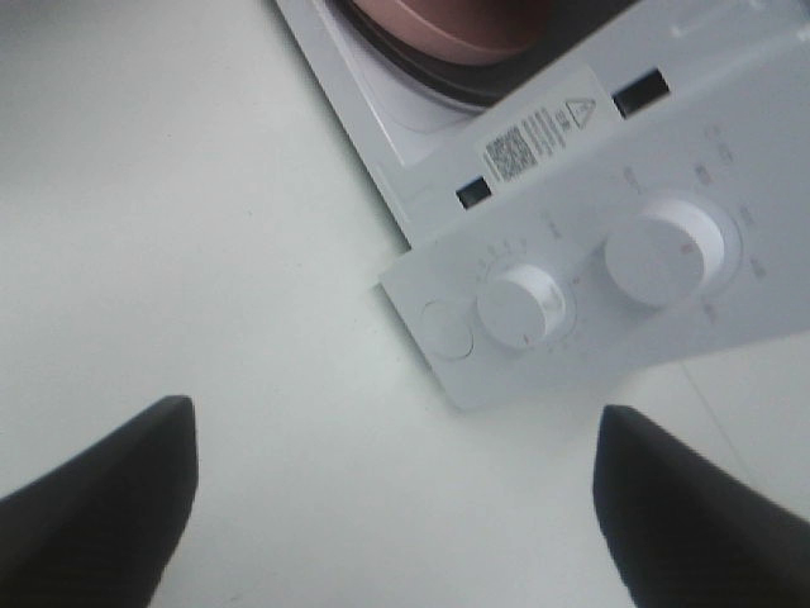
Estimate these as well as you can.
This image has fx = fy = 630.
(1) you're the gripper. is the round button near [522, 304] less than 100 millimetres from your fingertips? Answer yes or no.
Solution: No
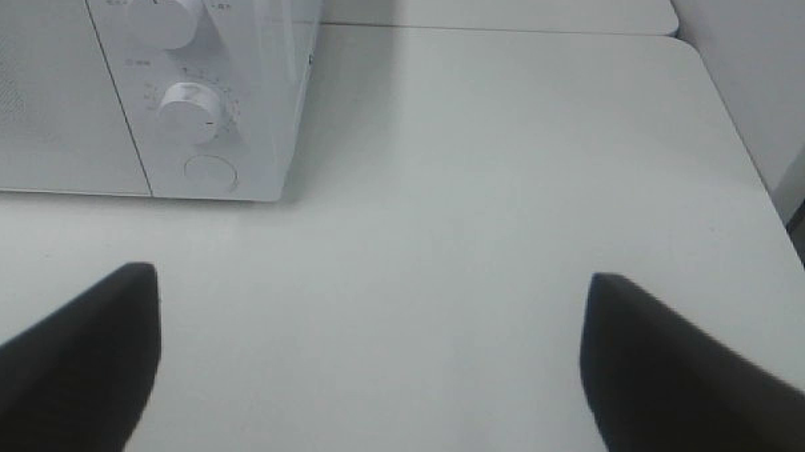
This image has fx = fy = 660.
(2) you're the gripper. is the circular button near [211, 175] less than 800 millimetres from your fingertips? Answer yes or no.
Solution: Yes
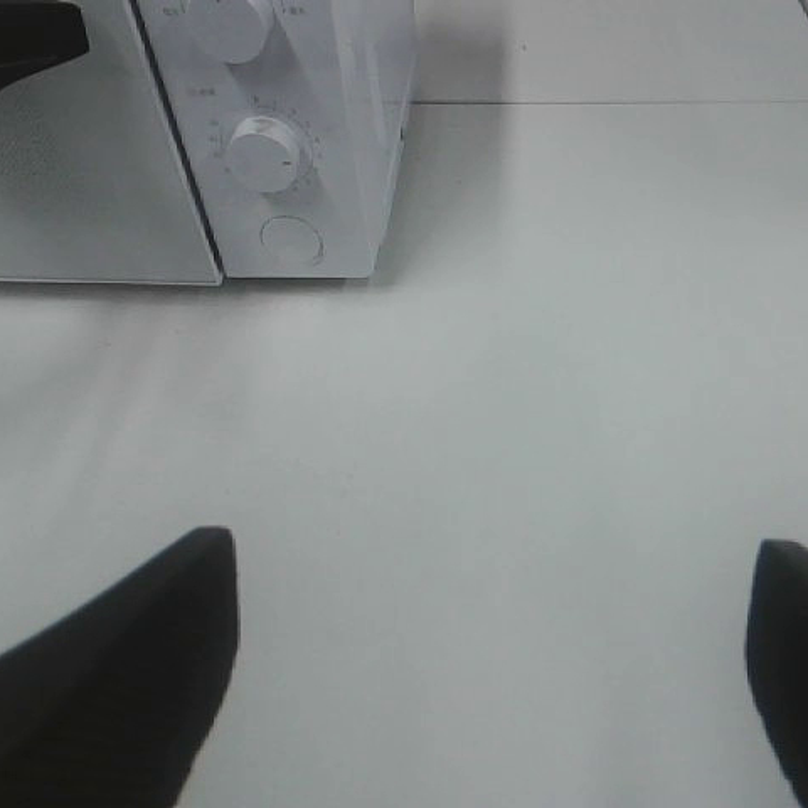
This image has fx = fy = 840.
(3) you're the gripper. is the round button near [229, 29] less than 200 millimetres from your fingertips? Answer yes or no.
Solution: No
